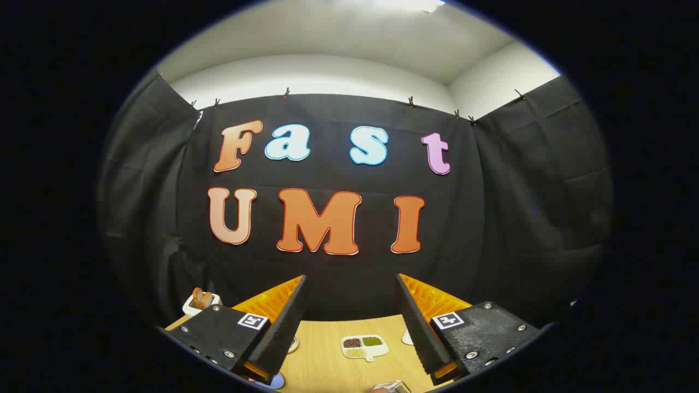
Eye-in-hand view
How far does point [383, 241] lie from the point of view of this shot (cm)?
75.0 cm.

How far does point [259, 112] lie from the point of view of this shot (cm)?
76.4 cm.

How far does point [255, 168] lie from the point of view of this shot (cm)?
73.0 cm.

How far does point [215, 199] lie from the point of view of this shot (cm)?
69.7 cm.

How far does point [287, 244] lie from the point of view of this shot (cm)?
70.8 cm.

